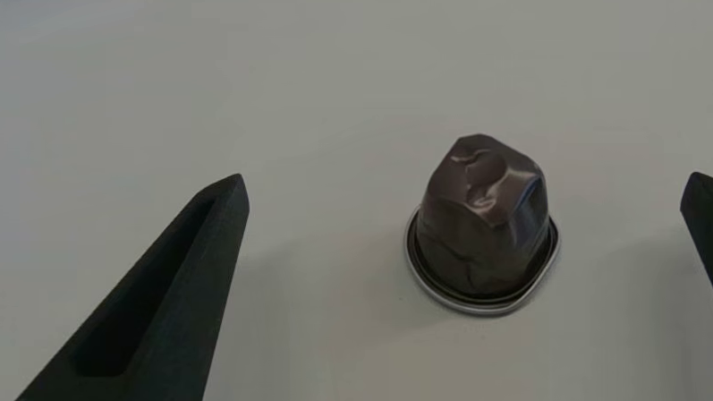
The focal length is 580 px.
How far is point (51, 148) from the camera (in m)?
0.176
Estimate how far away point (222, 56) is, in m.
0.196
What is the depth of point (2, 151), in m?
0.176
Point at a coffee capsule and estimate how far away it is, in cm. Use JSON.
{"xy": [484, 233], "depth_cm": 11.9}
